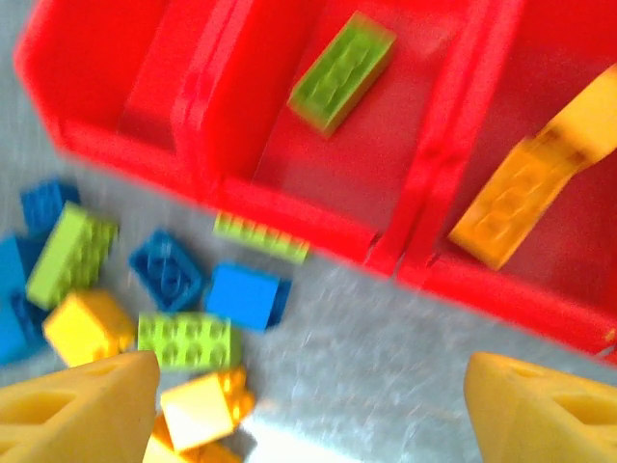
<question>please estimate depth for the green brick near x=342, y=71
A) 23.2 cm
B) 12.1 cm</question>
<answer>A)</answer>
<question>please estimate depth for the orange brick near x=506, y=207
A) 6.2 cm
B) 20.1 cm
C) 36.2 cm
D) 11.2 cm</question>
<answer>B)</answer>
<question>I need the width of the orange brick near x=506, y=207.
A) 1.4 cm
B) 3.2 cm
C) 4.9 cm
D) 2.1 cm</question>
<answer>B)</answer>
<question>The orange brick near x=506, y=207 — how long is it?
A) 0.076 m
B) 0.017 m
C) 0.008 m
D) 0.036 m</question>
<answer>A)</answer>
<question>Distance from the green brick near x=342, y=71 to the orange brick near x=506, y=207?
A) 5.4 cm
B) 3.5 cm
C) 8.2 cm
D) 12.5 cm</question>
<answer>D)</answer>
